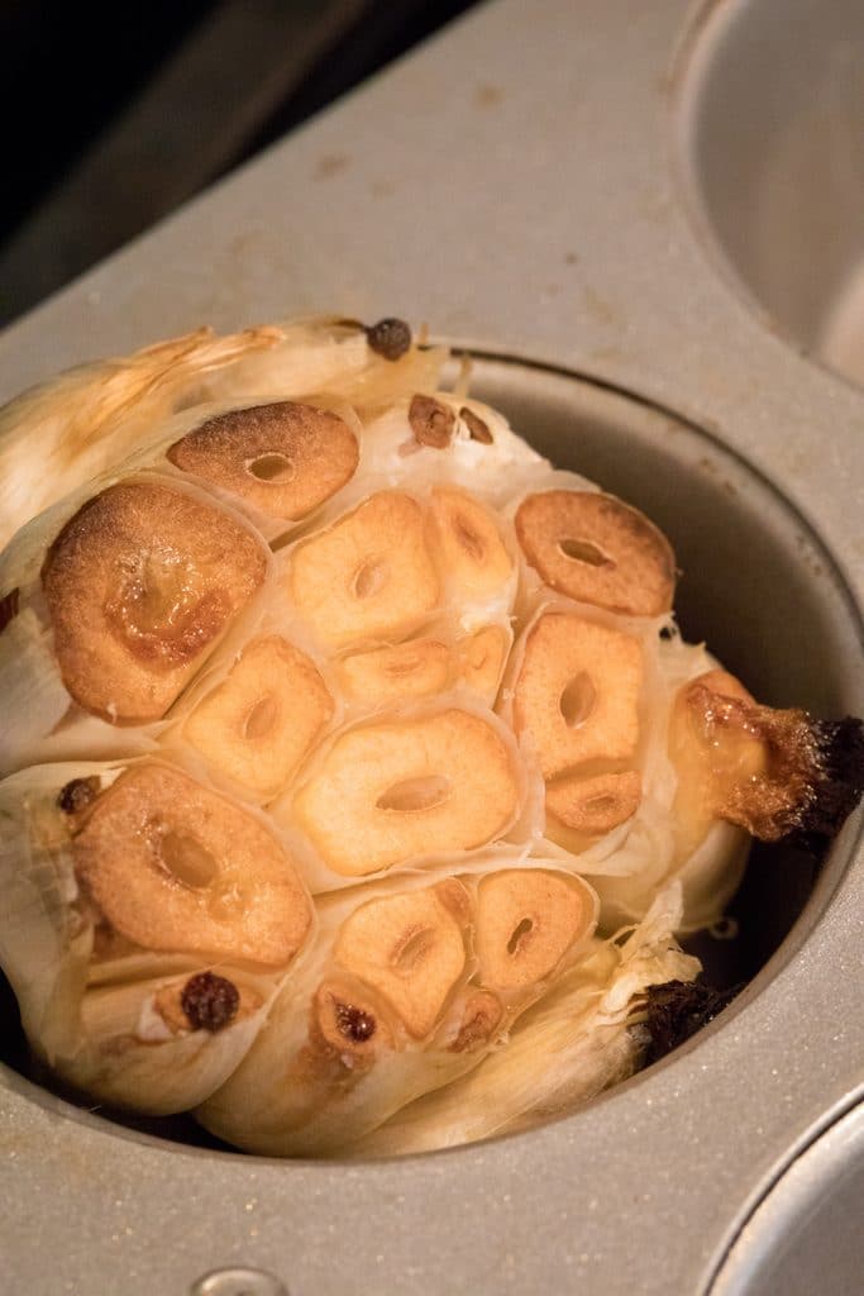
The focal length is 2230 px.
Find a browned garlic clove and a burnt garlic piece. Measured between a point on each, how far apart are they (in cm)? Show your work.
Browned garlic clove: pixel (143, 595), depth ≈ 17.1 cm
Burnt garlic piece: pixel (679, 1014), depth ≈ 17.7 cm
Offset across the image ≈ 5.3 cm
Depth offset = 17.7 - 17.1 = 0.6 cm
Distance = √(offset across the image² + depth offset²) = √(5.3² + 0.6²) = 5.3 cm
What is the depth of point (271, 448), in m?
0.179
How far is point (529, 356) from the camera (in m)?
0.225
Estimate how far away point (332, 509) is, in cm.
18.0
